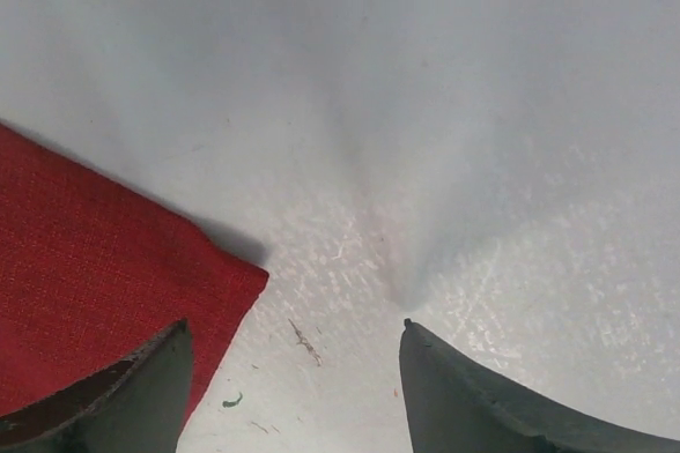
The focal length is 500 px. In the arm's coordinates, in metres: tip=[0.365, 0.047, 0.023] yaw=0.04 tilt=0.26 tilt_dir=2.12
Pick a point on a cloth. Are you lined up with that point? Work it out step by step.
Cloth: pixel (1, 269)
Where the gripper would land: (300, 303)
Offset right in the picture ≈ -0.099 m
Offset up in the picture ≈ 0.006 m
Picture right, in the arm's axes = (cos(yaw), sin(yaw)) = (cos(0.04), sin(0.04)) = (0.999, 0.040)
Picture up, in the arm's axes = (-sin(yaw), cos(yaw)) = (-0.040, 0.999)
Move = offset right × picture right + offset up × picture up = -0.099 × (0.999, 0.040) + 0.006 × (-0.040, 0.999) = (-0.099, 0.002) m
New position = tip + move = (0.365, 0.047) + (-0.099, 0.002) = (0.266, 0.049) m
Distance to move = √((-0.099)² + 0.002²) = 0.099 m
Lined up (within 0.02 m)? 0.099 ≥ 0.02, so no
